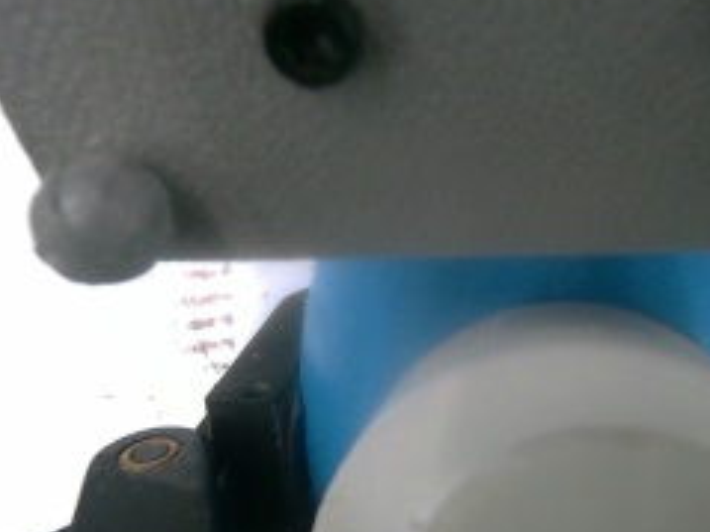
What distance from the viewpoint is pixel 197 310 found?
32.4 cm

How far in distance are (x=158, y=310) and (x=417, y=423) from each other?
0.284 meters

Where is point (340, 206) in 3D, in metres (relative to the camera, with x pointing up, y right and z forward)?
(0.005, -0.001, 0.054)

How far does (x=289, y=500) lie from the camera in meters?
0.080

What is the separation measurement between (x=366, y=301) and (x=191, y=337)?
0.260m

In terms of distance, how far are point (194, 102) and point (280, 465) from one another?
46 mm

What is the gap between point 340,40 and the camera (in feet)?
0.149

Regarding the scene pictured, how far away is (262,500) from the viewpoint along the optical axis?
81mm

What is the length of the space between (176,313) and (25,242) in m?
0.081

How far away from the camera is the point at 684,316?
0.069 metres

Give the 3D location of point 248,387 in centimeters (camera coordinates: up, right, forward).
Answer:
(-1.5, -1.3, 8.2)

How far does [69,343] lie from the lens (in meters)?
0.339

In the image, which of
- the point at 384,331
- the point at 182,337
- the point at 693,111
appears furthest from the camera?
the point at 182,337

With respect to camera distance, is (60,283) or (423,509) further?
(60,283)

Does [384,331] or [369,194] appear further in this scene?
[384,331]

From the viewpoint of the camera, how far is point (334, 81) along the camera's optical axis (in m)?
0.047

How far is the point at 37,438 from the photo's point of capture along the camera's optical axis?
13.69 inches
